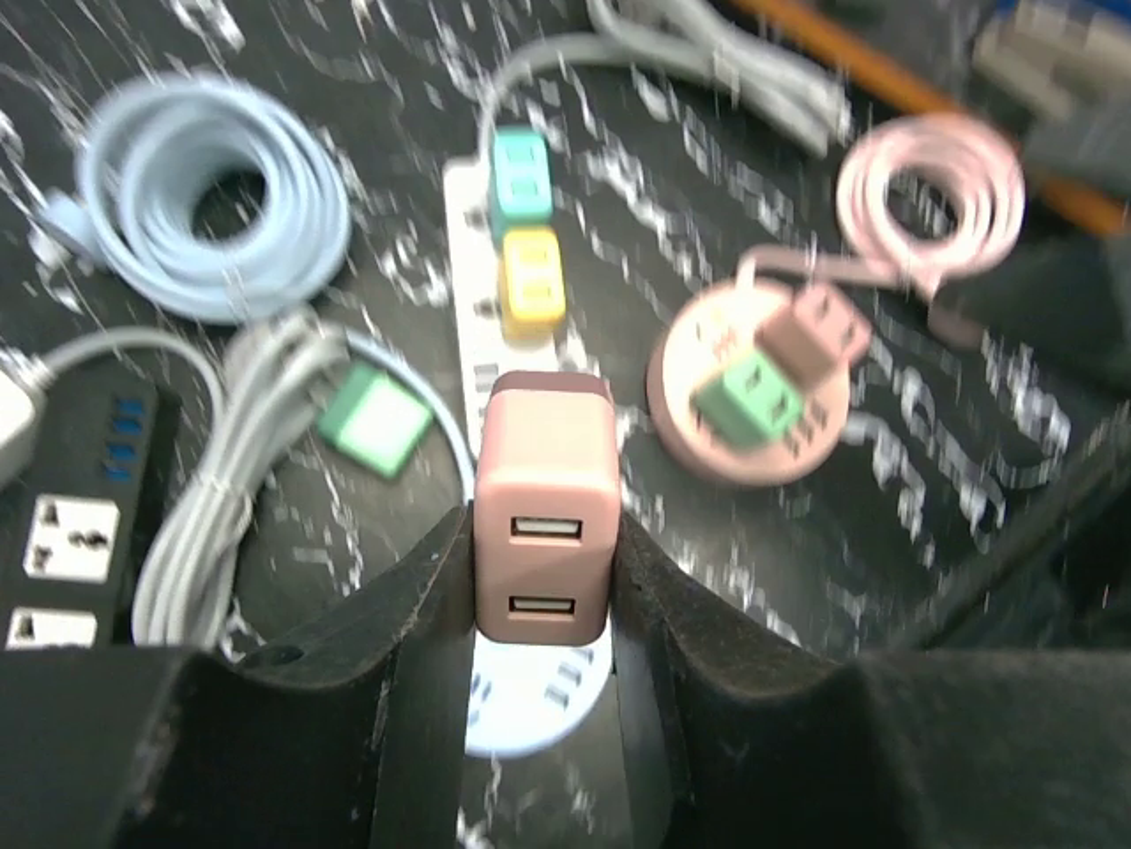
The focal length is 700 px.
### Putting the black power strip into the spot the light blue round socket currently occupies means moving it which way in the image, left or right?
right

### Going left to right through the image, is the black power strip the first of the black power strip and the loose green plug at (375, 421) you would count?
yes

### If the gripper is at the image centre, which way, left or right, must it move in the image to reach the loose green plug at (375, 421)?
left

